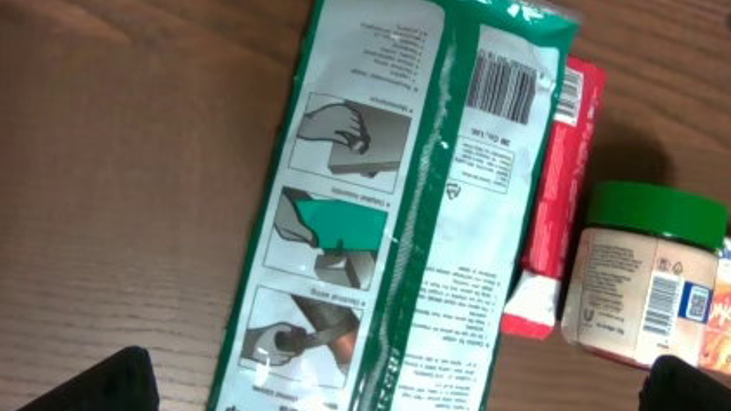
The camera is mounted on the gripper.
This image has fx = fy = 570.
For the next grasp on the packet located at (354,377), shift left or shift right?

Left.

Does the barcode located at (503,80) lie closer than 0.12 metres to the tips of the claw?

No.

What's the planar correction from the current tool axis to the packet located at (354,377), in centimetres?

Left by 2.4 centimetres, then down by 12.4 centimetres.

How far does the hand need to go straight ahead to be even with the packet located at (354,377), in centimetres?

About 12.7 centimetres.

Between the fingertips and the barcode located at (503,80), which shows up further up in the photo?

The barcode located at (503,80).

